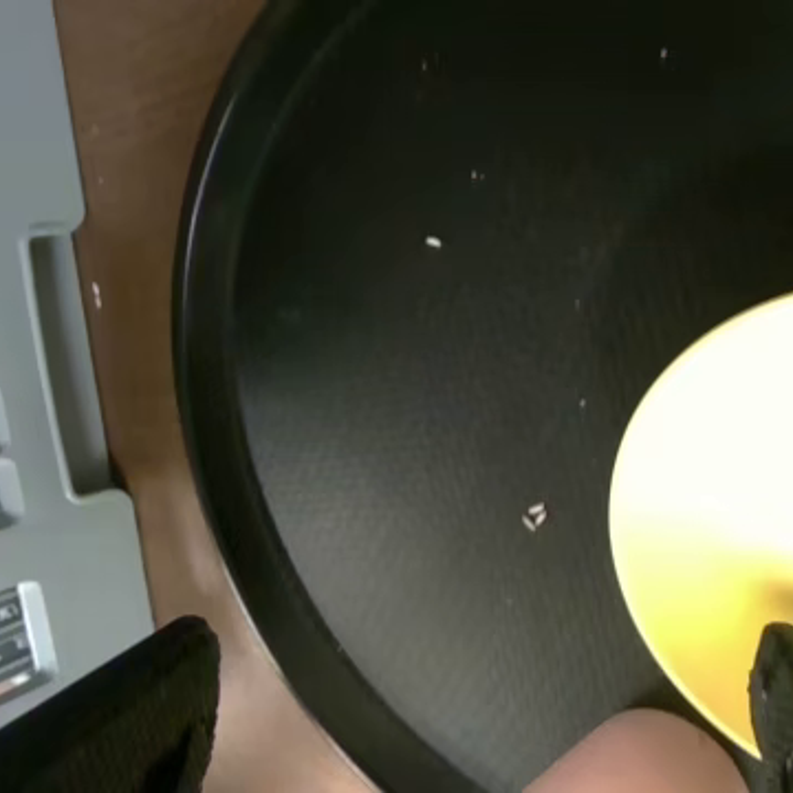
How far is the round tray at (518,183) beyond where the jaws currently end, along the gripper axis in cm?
17 cm
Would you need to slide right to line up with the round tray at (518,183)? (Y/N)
Y
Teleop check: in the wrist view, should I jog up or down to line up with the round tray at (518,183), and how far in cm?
4 cm up
